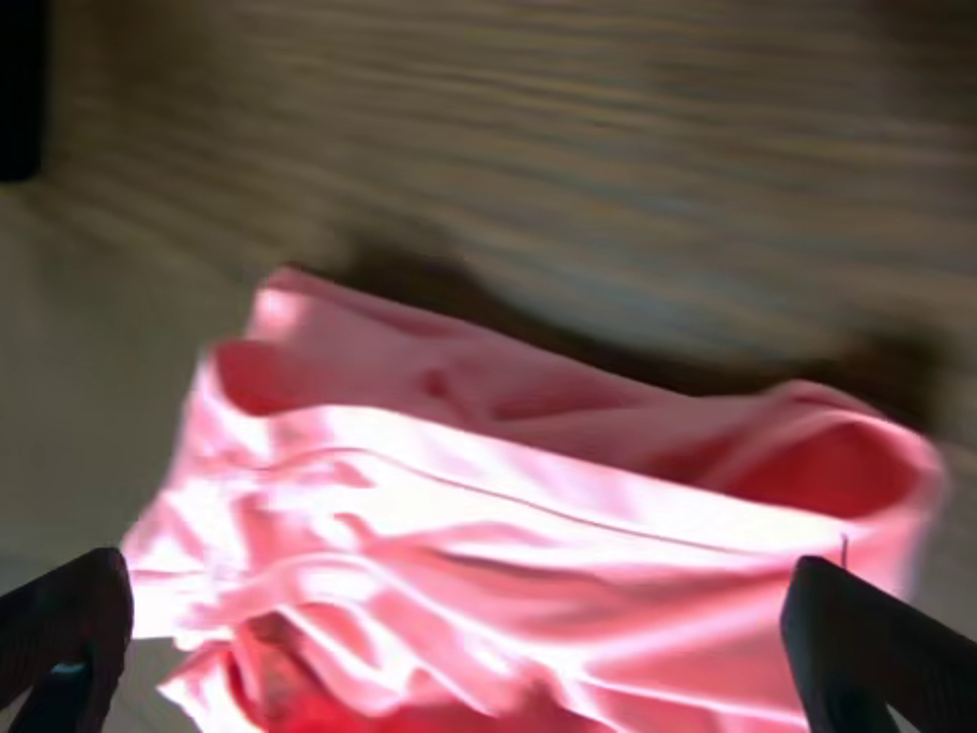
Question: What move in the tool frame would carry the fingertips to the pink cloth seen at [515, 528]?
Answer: 1.6 cm right, then 4.9 cm down, then 8.0 cm forward

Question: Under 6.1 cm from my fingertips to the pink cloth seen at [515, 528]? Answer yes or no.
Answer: no

